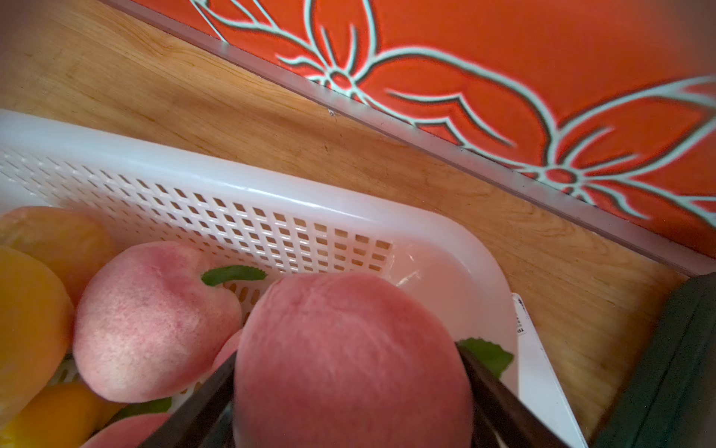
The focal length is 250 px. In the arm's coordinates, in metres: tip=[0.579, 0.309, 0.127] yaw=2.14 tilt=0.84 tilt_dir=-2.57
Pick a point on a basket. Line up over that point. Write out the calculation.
Basket: pixel (274, 221)
Where the gripper would land: (351, 342)
Offset right in the image ≈ -0.040 m
Offset up in the image ≈ 0.058 m
Image right, in the arm's axes = (cos(yaw), sin(yaw)) = (cos(2.14), sin(2.14)) = (-0.539, 0.842)
Image up, in the arm's axes = (-sin(yaw), cos(yaw)) = (-0.842, -0.539)
Move = offset right · image right + offset up · image up = -0.040 · (-0.539, 0.842) + 0.058 · (-0.842, -0.539) = (-0.027, -0.065) m
Goal = tip + move = (0.579, 0.309) + (-0.027, -0.065) = (0.552, 0.244) m
Distance to move = √((-0.027)² + (-0.065)²) = 0.070 m
Lined up to begin with (within 0.02 m)? 0.070 ≥ 0.02, so no
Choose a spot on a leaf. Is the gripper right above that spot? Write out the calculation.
Leaf: pixel (488, 352)
Where the gripper would land: (351, 342)
Offset right in the image ≈ 0.050 m
Offset up in the image ≈ 0.004 m
Image right, in the arm's axes = (cos(yaw), sin(yaw)) = (cos(2.14), sin(2.14)) = (-0.539, 0.842)
Image up, in the arm's axes = (-sin(yaw), cos(yaw)) = (-0.842, -0.539)
Move = offset right · image right + offset up · image up = 0.050 · (-0.539, 0.842) + 0.004 · (-0.842, -0.539) = (-0.030, 0.040) m
Goal = tip + move = (0.579, 0.309) + (-0.030, 0.040) = (0.549, 0.349) m
Distance to move = √((-0.030)² + 0.040²) = 0.050 m
Lined up (within 0.02 m)? 0.050 ≥ 0.02, so no
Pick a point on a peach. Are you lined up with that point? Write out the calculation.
Peach: pixel (155, 324)
Where the gripper would land: (351, 342)
Offset right in the image ≈ -0.095 m
Offset up in the image ≈ 0.012 m
Image right, in the arm's axes = (cos(yaw), sin(yaw)) = (cos(2.14), sin(2.14)) = (-0.539, 0.842)
Image up, in the arm's axes = (-sin(yaw), cos(yaw)) = (-0.842, -0.539)
Move = offset right · image right + offset up · image up = -0.095 · (-0.539, 0.842) + 0.012 · (-0.842, -0.539) = (0.041, -0.086) m
Goal = tip + move = (0.579, 0.309) + (0.041, -0.086) = (0.620, 0.223) m
Distance to move = √(0.041² + (-0.086)²) = 0.095 m
Lined up (within 0.02 m)? 0.095 ≥ 0.02, so no
